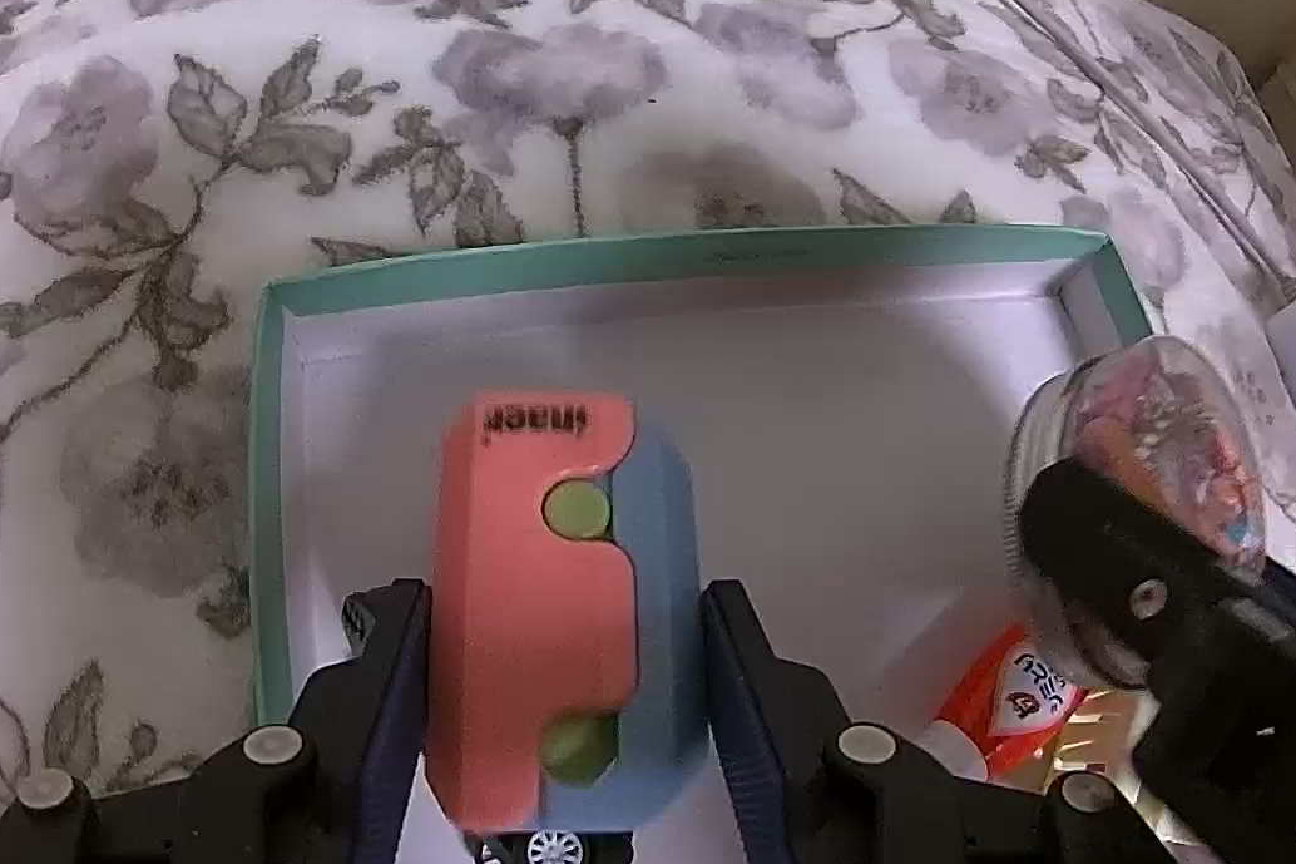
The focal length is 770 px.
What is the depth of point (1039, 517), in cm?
10.6
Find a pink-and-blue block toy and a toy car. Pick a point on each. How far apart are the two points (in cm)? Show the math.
Pink-and-blue block toy: pixel (555, 596), depth ≈ 11.0 cm
Toy car: pixel (555, 858), depth ≈ 11.4 cm
Offset in the image plane ≈ 4.8 cm
Depth offset = 11.4 - 11.0 = 0.4 cm
Total distance = √(offset in the image plane² + depth offset²) = √(4.8² + 0.4²) = 4.8 cm
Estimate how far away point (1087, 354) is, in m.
0.197
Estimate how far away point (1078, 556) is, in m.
0.097
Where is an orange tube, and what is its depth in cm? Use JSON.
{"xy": [1014, 695], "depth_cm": 14.0}
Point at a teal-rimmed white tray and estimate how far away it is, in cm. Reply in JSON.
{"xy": [664, 250], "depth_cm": 17.1}
